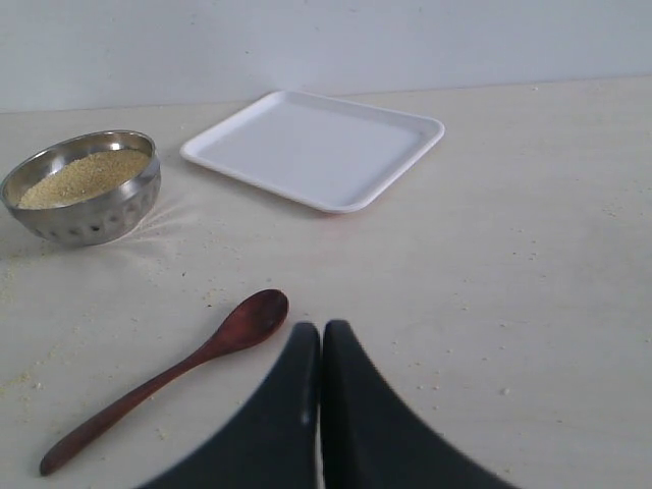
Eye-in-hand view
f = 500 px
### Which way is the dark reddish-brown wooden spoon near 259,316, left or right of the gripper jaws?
Confirmed: left.

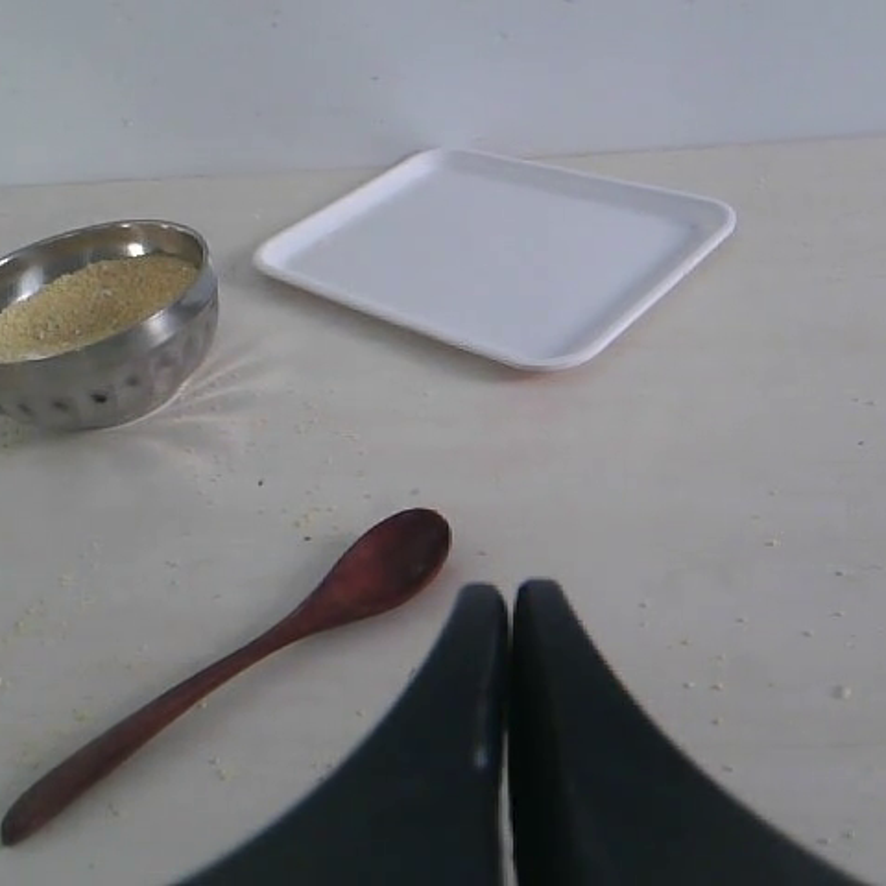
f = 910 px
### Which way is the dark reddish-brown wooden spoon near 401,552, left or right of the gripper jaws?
Confirmed: left.

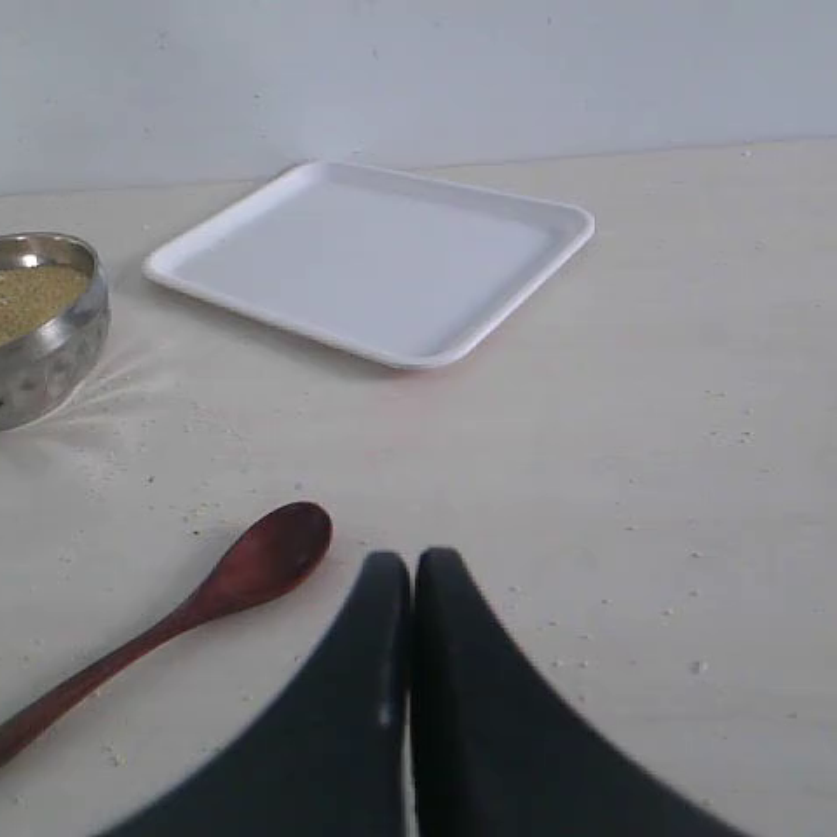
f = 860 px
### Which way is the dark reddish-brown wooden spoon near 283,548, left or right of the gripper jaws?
Confirmed: left.

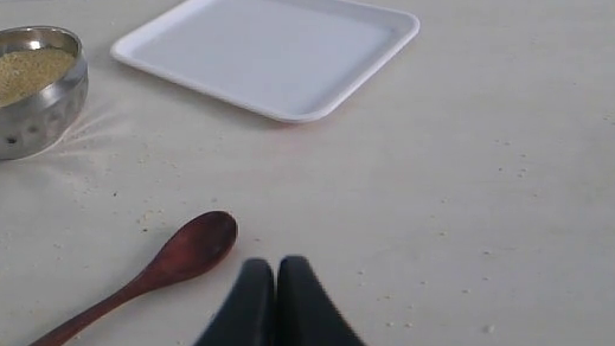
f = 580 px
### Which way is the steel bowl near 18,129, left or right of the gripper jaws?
Confirmed: left.

